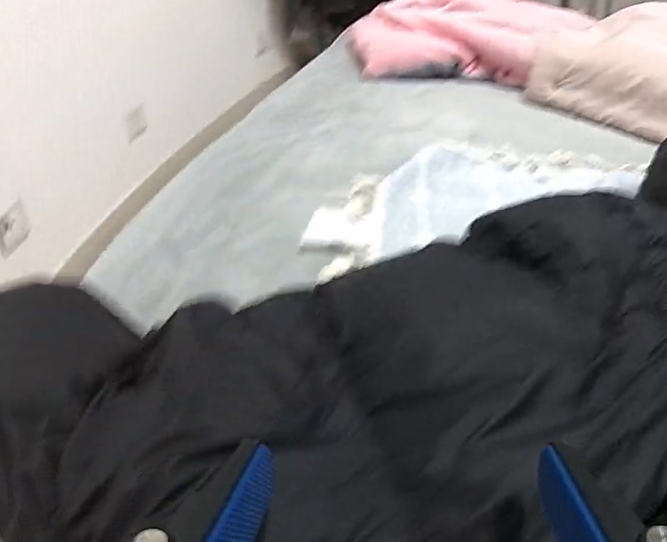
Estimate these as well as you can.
distance camera the large black puffer jacket seen at column 571, row 386
Round it. 15 cm
What's the depth to the pale checked throw seen at column 459, row 193? Round it. 42 cm
Depth of the grey bed seen at column 243, row 163 from the viewer? Round it. 49 cm
What's the 3D distance the grey bed seen at column 243, row 163 to the large black puffer jacket seen at column 571, row 386? Round it. 42 cm
Work out whether the spot at pixel column 614, row 69 or the spot at pixel column 450, row 157 is the more distant one. the spot at pixel column 614, row 69
between the spot at pixel column 639, row 403 and the spot at pixel column 307, row 53 which is further from camera the spot at pixel column 307, row 53
Taking depth into account, what's the distance between the pale checked throw seen at column 459, row 193 and the spot at pixel column 450, row 157? Round it. 8 cm
